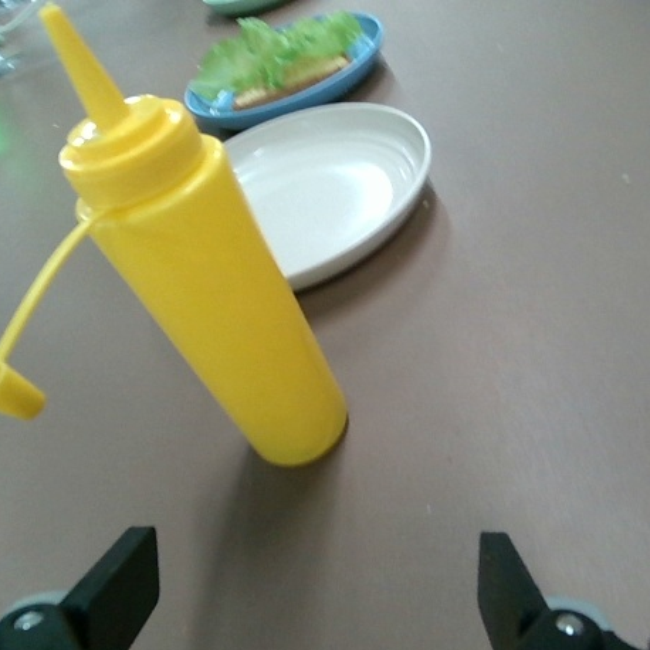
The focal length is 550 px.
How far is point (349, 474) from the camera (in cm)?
23.2
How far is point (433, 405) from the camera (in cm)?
24.4
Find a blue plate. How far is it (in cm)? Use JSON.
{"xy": [216, 112], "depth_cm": 50.0}
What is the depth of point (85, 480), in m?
0.272
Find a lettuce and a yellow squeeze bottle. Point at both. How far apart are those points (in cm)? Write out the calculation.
Lettuce: pixel (263, 56), depth ≈ 50.7 cm
Yellow squeeze bottle: pixel (162, 206), depth ≈ 14.7 cm
Difference in the image plane ≈ 23.3 cm
Depth difference = 50.7 − 14.7 = 36.0 cm
Total distance = √(difference in the image plane² + depth difference²) = √(23.3² + 36.0²) = 42.9 cm
